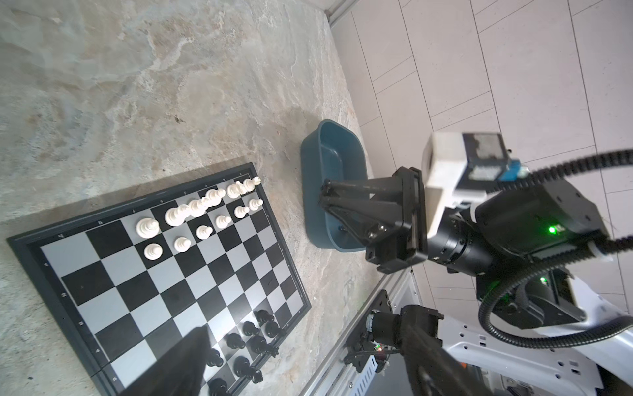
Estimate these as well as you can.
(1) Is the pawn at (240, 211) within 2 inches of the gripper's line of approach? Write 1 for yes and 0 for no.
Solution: 0
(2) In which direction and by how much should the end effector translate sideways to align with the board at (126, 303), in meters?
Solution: 0.174 meters to the left
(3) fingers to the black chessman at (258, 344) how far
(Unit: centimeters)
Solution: ~24.7 centimeters
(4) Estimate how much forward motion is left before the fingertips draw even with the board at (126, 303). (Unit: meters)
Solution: ~0.097 meters
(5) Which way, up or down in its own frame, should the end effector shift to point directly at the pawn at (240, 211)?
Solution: down
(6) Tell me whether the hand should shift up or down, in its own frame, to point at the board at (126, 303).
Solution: down
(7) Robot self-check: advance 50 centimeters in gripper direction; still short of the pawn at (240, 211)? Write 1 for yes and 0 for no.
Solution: 0
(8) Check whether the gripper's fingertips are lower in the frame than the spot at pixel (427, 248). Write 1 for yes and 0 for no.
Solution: 1
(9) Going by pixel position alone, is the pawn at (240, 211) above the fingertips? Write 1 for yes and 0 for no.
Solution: 1
